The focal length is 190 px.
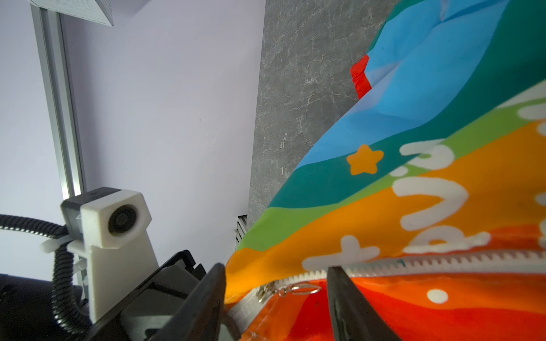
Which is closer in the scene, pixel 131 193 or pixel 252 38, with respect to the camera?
pixel 131 193

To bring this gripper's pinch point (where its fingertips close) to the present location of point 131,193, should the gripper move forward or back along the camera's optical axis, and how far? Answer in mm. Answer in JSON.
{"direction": "forward", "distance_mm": 51}

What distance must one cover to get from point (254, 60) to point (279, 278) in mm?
514

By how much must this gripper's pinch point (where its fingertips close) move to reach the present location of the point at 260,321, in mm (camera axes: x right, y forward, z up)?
(-9, 34, -48)

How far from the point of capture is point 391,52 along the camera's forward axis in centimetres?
17.1

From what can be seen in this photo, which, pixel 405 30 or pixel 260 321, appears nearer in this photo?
pixel 260 321

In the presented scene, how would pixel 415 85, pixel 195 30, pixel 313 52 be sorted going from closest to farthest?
pixel 415 85, pixel 313 52, pixel 195 30

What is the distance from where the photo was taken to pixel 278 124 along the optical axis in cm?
38.9

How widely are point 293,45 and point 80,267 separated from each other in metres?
0.374

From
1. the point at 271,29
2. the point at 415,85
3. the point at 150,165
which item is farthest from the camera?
the point at 150,165

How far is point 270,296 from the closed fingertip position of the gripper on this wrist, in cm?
3.4

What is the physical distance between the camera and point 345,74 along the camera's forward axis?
0.236 m

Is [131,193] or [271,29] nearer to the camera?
[131,193]

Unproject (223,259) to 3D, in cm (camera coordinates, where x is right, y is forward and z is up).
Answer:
(-17.6, 65.3, -30.2)

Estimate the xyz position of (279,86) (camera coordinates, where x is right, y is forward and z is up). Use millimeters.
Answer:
(7, 383, 146)

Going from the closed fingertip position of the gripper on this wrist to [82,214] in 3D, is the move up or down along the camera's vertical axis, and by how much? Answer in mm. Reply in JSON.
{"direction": "up", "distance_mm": 20}

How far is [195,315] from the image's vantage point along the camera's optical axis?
0.065 metres

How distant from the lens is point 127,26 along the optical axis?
0.388 meters

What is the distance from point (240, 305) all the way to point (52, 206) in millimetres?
535

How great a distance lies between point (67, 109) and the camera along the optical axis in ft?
1.196

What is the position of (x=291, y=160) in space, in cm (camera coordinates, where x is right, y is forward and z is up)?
(2.9, 34.9, 0.7)

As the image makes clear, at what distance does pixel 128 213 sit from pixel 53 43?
412 millimetres

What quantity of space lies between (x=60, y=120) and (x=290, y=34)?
46.0cm

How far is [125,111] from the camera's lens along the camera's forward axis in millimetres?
424

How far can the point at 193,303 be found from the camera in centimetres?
7.0

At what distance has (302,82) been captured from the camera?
0.315m

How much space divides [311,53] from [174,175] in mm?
429
